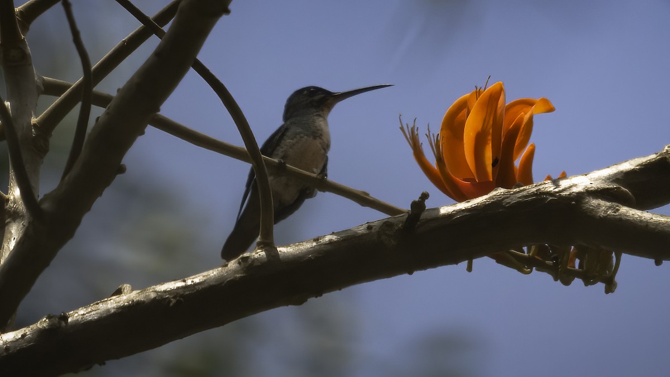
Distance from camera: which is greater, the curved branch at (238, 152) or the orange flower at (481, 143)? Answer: The curved branch
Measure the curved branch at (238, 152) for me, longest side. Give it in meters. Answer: 0.173 m
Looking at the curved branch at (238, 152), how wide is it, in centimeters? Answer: 0.5 cm
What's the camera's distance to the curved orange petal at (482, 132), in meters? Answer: 0.312 m
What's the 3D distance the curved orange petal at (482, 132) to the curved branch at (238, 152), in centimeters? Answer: 11.6 cm
